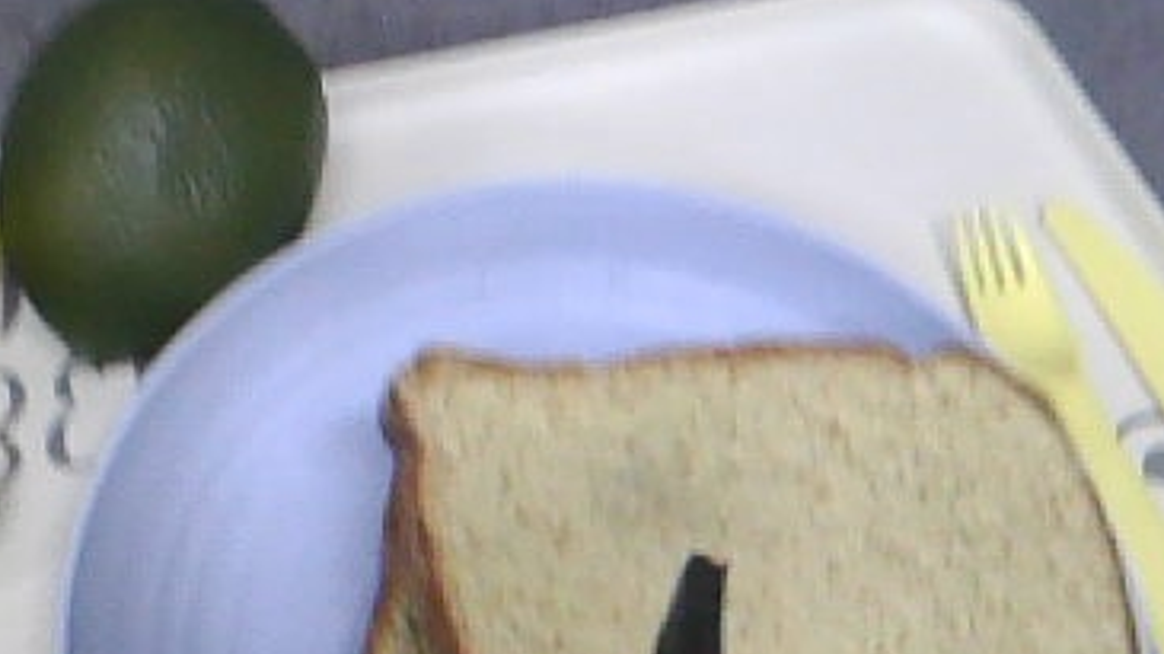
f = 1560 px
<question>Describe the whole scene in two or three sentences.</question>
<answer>A slice of bread with a brown crust rests on a pale blue-lilac plate, which sits on a whitish tray. A dark green, rounded fruit is at the upper left, and a yellow fork and another yellow utensil lie on the right. The tip of something black shows in front of the bread at the bottom.</answer>
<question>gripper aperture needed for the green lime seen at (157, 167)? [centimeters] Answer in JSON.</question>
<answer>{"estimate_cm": 7.7}</answer>
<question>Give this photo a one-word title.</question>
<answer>Lunch</answer>
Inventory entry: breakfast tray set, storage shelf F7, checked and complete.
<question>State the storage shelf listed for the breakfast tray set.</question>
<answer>The breakfast tray set is listed on storage shelf F7.</answer>
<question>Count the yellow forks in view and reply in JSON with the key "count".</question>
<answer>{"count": 1}</answer>
